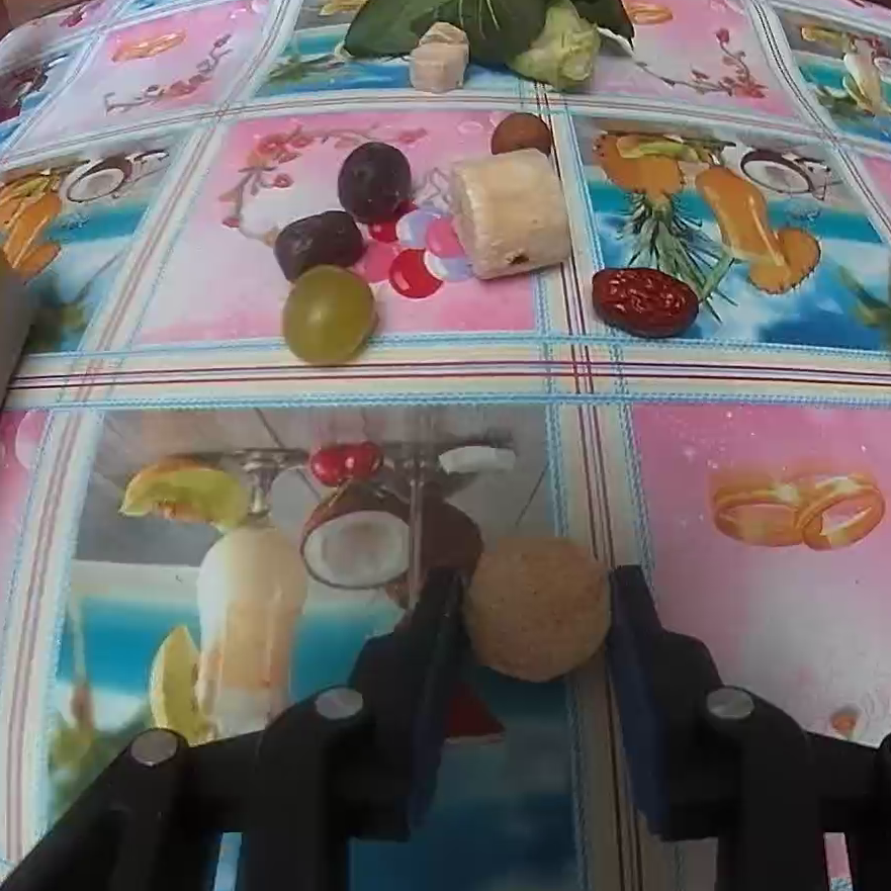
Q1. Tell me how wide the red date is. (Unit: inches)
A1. around 0.8 inches

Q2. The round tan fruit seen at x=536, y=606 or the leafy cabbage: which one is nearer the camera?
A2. the round tan fruit

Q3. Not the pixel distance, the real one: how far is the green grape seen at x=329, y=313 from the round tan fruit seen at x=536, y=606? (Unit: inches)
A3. around 3.4 inches

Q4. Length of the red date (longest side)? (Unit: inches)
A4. around 1.2 inches

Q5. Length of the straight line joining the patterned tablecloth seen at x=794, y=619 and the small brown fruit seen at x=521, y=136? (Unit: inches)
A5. around 6.7 inches

